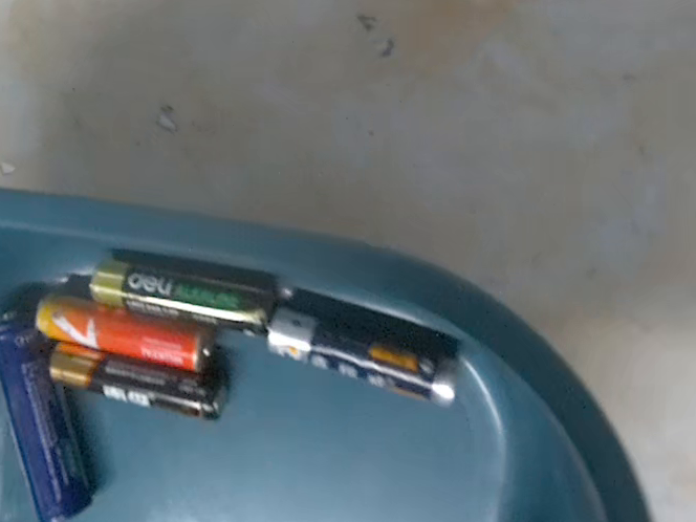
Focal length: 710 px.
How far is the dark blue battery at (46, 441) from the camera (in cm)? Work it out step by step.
Physical size ≈ 4.7 cm
Edges: (11, 320), (69, 516)
Apparent size = √((69 - 11)² + (516 - 320)²) = 204 px
Distance = focal length · physical size / apparent size = 710 · 4.7 / 204 = 16.4 cm
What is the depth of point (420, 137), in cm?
16.0
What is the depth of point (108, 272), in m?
0.164
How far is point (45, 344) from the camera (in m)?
0.171
